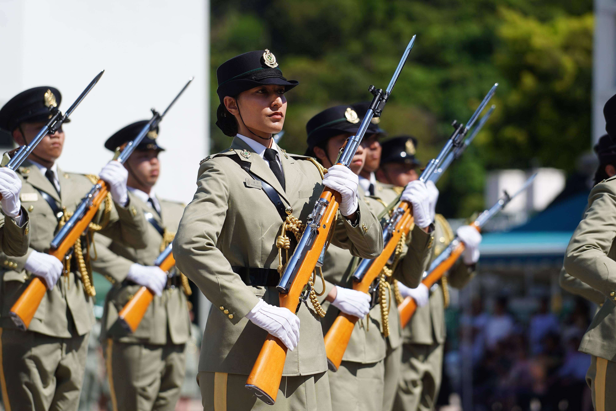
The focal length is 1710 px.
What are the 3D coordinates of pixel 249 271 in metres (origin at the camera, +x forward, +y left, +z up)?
(6.79, 0.23, -0.26)

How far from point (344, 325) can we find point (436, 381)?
13.9 feet

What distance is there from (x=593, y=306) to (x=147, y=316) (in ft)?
32.3

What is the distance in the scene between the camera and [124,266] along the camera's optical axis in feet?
38.4

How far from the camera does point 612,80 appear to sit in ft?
88.9

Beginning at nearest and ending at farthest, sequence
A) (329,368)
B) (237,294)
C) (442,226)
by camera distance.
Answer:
(237,294) < (329,368) < (442,226)

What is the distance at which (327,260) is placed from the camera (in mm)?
9477

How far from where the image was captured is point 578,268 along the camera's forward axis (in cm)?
727

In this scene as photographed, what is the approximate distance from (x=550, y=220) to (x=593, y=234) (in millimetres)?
16028

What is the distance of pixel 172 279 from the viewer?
12.0 metres

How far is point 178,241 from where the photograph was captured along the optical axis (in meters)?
6.41

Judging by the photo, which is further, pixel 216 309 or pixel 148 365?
pixel 148 365

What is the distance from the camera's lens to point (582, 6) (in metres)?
52.8

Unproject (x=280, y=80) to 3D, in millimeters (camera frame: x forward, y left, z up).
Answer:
(7082, 112, 517)

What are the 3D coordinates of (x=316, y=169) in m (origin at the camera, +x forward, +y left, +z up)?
(7.59, -0.04, 0.16)

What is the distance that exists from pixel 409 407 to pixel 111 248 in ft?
8.00

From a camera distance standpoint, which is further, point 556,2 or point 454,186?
point 454,186

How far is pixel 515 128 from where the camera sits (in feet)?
153

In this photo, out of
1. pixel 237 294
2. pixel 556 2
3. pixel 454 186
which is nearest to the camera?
pixel 237 294

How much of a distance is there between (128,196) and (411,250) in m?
1.95

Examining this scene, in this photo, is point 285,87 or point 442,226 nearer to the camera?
point 285,87

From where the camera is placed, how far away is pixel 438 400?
1927cm

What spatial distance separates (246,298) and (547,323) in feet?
48.9
